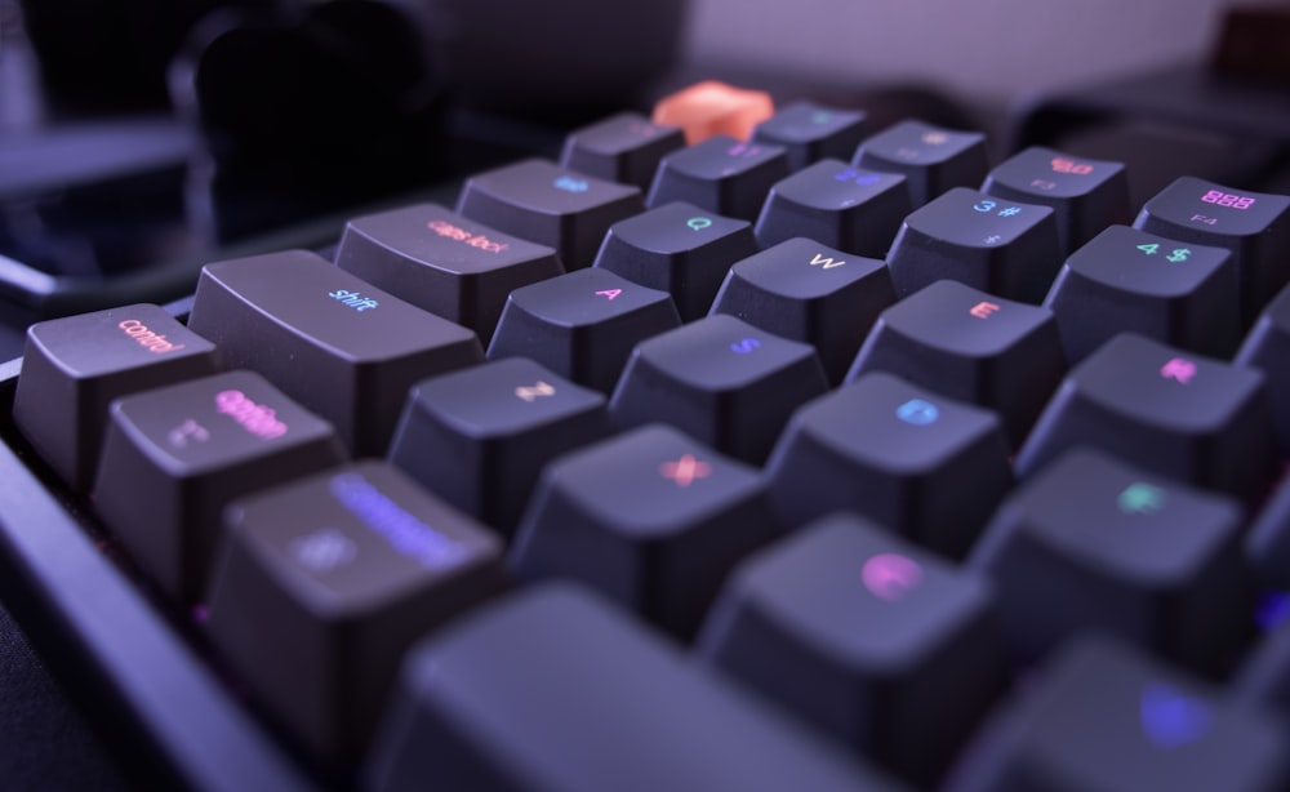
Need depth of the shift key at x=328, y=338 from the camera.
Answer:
Approximately 165 millimeters
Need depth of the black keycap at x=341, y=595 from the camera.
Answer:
Approximately 129 millimeters
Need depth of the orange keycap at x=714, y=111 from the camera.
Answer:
Approximately 235 millimeters
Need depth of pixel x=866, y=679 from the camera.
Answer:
Approximately 122 millimeters
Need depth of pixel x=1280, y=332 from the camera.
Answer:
Approximately 156 millimeters
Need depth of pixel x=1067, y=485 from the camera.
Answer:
Approximately 139 millimeters
